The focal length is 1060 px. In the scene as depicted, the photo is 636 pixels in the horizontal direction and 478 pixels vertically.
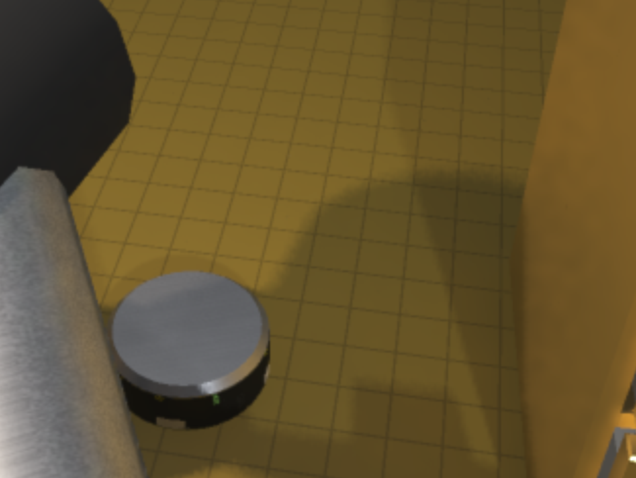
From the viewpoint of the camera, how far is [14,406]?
0.833 feet

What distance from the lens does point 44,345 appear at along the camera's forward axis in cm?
26.5

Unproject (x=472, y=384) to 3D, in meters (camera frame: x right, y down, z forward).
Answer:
(0.081, 0.077, 0.572)

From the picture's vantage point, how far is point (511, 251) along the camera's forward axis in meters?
0.631

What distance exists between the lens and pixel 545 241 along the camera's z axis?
0.526 meters

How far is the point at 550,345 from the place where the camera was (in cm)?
49.4

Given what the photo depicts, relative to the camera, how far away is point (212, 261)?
629mm

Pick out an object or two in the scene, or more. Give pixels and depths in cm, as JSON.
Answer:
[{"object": "can", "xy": [190, 349], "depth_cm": 53.6}]

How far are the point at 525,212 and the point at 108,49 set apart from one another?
328 millimetres

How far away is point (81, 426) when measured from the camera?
10.27 inches

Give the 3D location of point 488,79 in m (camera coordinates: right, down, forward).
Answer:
(0.123, -0.116, 0.770)

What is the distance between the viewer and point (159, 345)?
537mm
